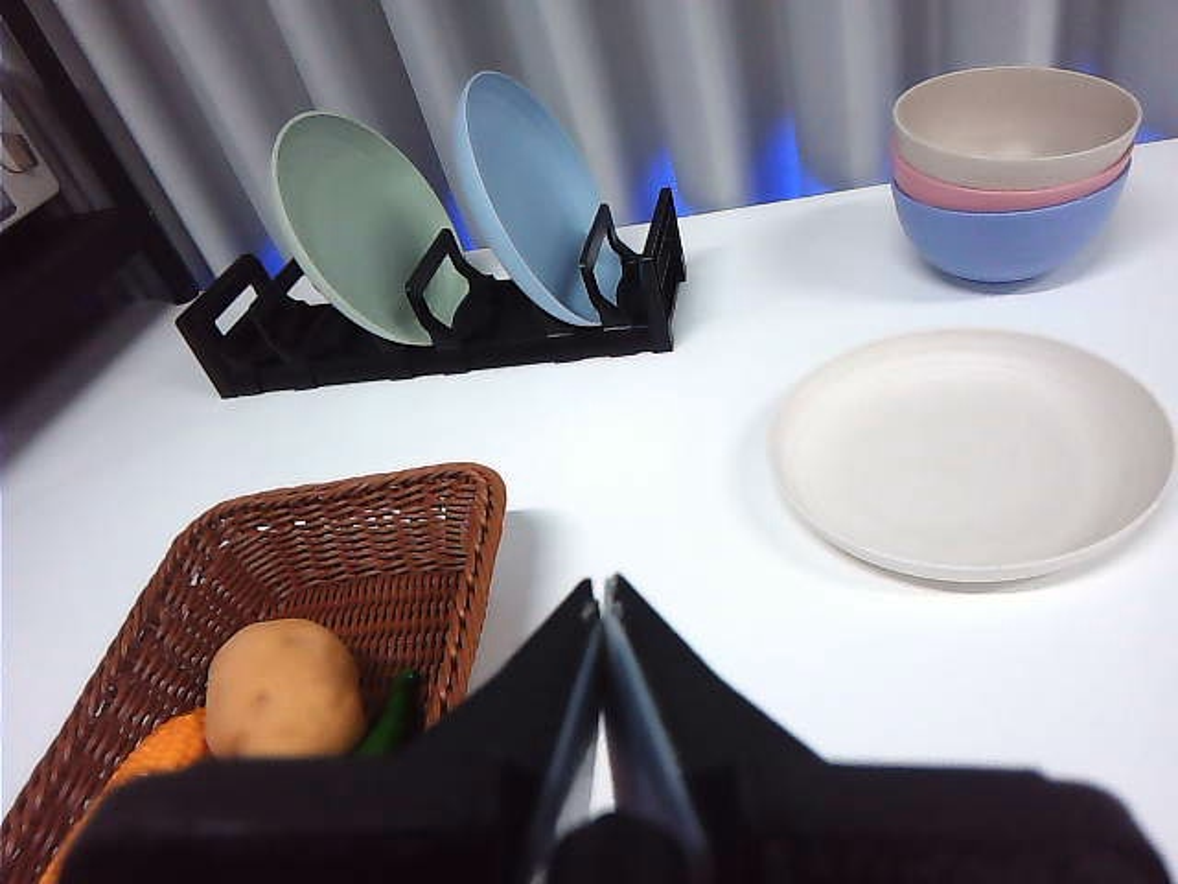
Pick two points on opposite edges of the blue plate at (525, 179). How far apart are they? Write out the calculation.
True span ≈ 18.7 cm
Opposite edges: (476, 76), (589, 325)
Apparent span = √((589 − 476)² + (325 − 76)²) = 273 px
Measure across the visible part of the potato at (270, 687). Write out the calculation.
True span ≈ 6.4 cm
Opposite edges: (208, 687), (358, 687)
Apparent span = 358 − 208 = 150 px
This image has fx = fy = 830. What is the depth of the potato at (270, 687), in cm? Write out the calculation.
Depth = focal length × true span ÷ apparent span = 830 × 6.4 ÷ 150 = 35.4 cm
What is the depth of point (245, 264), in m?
0.73
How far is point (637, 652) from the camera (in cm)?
10.2
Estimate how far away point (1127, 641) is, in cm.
36.1
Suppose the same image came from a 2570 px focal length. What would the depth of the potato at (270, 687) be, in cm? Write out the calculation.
Depth = focal length × true span ÷ apparent span = 2570 × 6.4 ÷ 150 = 109.7 cm
